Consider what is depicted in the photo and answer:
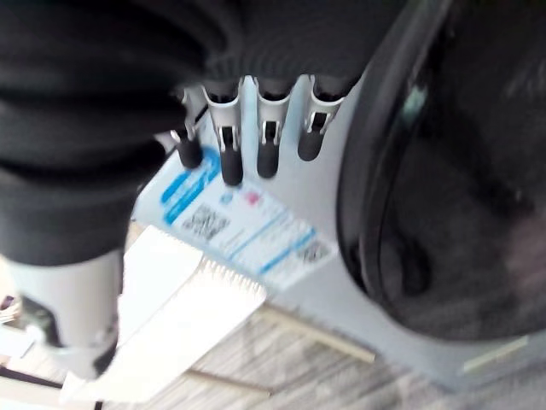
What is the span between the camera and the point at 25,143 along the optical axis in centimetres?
4.4

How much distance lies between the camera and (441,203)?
5.93 inches

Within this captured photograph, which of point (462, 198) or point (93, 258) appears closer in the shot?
point (93, 258)

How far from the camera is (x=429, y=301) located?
20.7cm

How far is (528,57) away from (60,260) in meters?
0.179

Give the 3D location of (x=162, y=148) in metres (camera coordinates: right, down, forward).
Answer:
(-0.025, -0.017, 0.065)

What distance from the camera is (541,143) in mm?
130

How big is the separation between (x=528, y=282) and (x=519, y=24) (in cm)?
18.4

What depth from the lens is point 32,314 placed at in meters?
0.067

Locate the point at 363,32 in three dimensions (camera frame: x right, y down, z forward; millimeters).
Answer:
(18, -35, 51)

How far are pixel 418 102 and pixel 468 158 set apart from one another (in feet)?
0.148

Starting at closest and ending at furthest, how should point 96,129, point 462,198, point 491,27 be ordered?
point 96,129, point 491,27, point 462,198

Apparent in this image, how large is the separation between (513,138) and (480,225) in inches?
2.15

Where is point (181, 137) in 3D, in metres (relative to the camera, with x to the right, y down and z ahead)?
(-0.040, -0.039, 0.125)

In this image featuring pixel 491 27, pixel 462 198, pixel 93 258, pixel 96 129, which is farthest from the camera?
pixel 462 198

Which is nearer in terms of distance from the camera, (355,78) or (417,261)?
(355,78)

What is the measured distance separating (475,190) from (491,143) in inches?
1.03

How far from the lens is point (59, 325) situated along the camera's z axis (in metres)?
0.072

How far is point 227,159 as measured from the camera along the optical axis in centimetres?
13.0

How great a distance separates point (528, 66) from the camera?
4.33 inches

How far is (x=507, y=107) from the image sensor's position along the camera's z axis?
0.120 meters

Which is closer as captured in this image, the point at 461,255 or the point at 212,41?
the point at 212,41

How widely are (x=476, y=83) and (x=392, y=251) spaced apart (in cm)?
9.8
